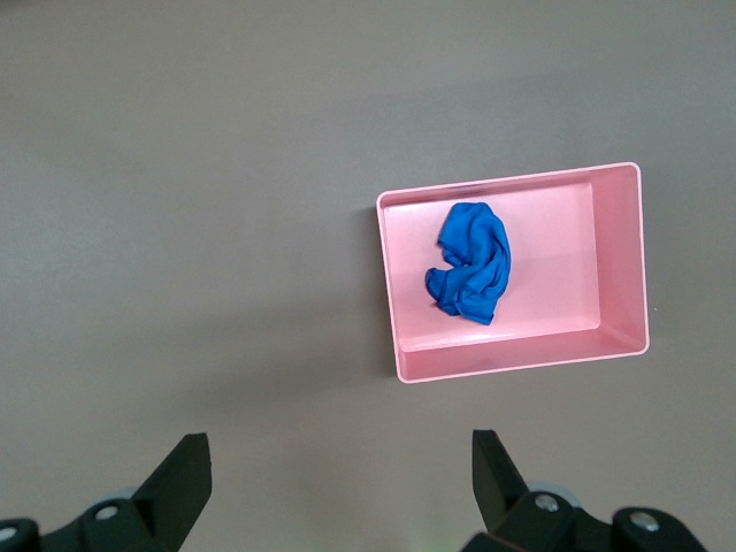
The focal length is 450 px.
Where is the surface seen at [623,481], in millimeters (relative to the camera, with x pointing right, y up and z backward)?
(389, -313, -678)

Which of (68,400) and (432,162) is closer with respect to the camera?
(432,162)

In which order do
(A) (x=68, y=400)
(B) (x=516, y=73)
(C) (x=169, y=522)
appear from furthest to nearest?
(A) (x=68, y=400), (B) (x=516, y=73), (C) (x=169, y=522)

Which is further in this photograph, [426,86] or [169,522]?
[426,86]

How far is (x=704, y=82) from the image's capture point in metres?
0.606

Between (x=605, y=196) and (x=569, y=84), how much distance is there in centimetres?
16.1

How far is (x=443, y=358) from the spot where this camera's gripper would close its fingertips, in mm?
469

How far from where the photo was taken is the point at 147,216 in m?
0.627

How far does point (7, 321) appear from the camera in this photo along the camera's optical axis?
2.112 ft

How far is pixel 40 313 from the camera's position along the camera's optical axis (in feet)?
2.109

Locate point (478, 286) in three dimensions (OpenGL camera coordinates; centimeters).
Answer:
(14.6, -1.2, -60.1)

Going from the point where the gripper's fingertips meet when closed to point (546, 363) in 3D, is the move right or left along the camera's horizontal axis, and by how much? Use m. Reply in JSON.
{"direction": "right", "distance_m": 0.235}

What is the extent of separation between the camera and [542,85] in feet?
1.990

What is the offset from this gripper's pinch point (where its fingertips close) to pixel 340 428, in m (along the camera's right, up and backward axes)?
(-0.034, -0.166, -0.504)

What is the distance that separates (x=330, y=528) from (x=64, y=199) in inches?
24.64

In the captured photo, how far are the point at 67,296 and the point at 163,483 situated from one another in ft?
2.131

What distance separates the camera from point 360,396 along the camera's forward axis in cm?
66.1

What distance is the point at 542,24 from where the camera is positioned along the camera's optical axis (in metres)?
0.596

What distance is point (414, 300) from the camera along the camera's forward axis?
64.7cm

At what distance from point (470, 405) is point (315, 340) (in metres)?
0.250

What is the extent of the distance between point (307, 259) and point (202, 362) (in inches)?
8.63

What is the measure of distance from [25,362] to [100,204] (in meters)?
0.265

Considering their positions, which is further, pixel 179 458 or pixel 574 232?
pixel 574 232

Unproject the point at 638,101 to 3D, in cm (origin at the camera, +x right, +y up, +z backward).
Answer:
(37.0, 24.4, -60.9)

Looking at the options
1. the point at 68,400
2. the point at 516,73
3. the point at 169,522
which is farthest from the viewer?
the point at 68,400

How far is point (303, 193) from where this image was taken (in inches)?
24.56

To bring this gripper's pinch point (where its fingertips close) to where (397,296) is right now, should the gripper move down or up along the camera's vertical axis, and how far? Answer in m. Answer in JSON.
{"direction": "up", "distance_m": 0.033}
